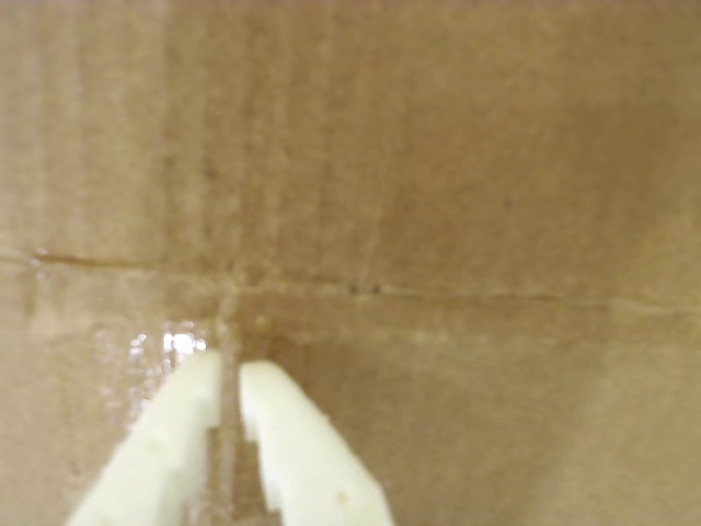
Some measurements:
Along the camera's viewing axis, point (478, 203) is 9.4 cm out.
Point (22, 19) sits 8.3 cm from the camera.
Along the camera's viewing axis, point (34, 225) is 8.8 cm out.
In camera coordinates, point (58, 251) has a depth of 9.0 cm.
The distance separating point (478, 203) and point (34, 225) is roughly 4.4 cm.
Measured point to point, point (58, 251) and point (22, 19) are 2.2 cm apart.
